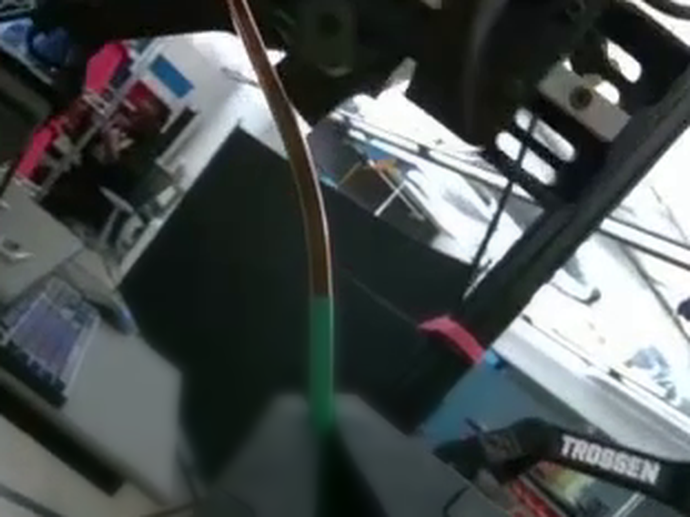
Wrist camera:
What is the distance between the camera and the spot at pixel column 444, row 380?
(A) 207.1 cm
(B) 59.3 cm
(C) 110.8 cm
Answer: (B) 59.3 cm
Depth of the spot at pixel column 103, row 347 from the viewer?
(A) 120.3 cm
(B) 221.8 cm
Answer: (A) 120.3 cm
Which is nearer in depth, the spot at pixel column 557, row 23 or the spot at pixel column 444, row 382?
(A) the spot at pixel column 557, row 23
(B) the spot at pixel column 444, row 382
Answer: (A) the spot at pixel column 557, row 23
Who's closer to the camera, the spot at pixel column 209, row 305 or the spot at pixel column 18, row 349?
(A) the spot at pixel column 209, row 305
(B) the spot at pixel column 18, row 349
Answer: (B) the spot at pixel column 18, row 349
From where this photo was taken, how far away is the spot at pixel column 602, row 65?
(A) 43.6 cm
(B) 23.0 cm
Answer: (B) 23.0 cm
